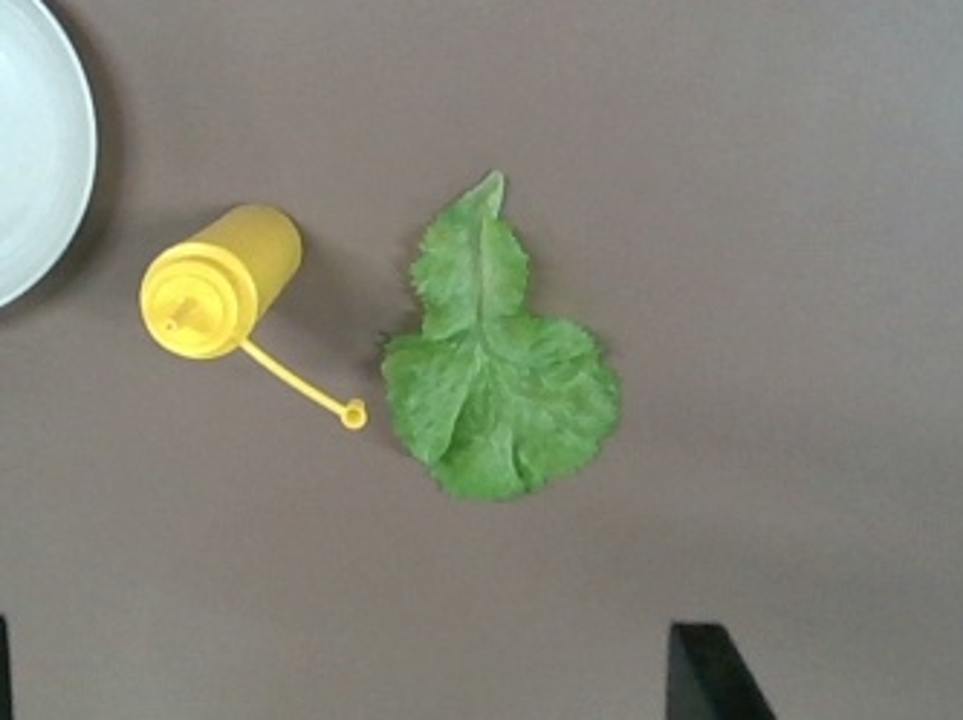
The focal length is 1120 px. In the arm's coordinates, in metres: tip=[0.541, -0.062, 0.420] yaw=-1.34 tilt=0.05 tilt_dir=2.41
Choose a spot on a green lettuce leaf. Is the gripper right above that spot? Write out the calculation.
Green lettuce leaf: at (504, 394)
Where the gripper would land: (426, 242)
Offset right in the picture ≈ 0.039 m
Offset up in the picture ≈ -0.079 m
Picture right, in the arm's axes = (cos(yaw), sin(yaw)) = (cos(-1.34), sin(-1.34)) = (0.229, -0.973)
Picture up, in the arm's axes = (-sin(yaw), cos(yaw)) = (0.973, 0.229)
Move = offset right * picture right + offset up * picture up = 0.039 * (0.229, -0.973) + (-0.079) * (0.973, 0.229) = (-0.068, -0.056) m
New position = tip + move = (0.541, -0.062) + (-0.068, -0.056) = (0.473, -0.118) m
Distance to move = sqrt((-0.068)^2 + (-0.056)^2) = 0.088 m
Lined up (within 0.02 m)? 0.088 >= 0.02, so no
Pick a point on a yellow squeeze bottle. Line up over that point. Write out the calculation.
Yellow squeeze bottle: at (206, 287)
Where the gripper would land: (426, 242)
Offset right in the picture ≈ -0.081 m
Offset up in the picture ≈ 0.004 m
Picture right, in the arm's axes = (cos(yaw), sin(yaw)) = (cos(-1.34), sin(-1.34)) = (0.229, -0.973)
Picture up, in the arm's axes = (-sin(yaw), cos(yaw)) = (0.973, 0.229)
Move = offset right * picture right + offset up * picture up = -0.081 * (0.229, -0.973) + 0.004 * (0.973, 0.229) = (-0.015, 0.080) m
New position = tip + move = (0.541, -0.062) + (-0.015, 0.080) = (0.526, 0.018) m
Distance to move = sqrt((-0.015)^2 + 0.080^2) = 0.081 m
Lined up to begin with (within 0.02 m)? 0.081 >= 0.02, so no
